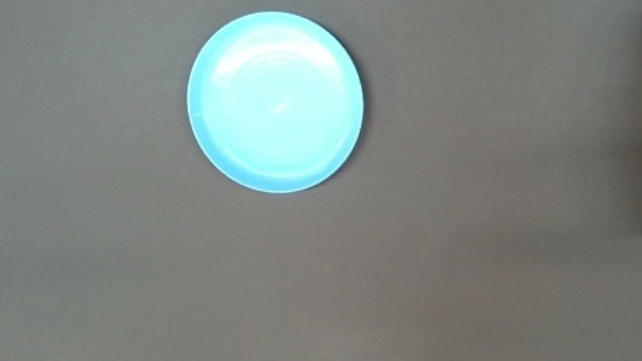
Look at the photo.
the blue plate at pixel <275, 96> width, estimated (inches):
7.2
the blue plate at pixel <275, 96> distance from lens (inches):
23.0
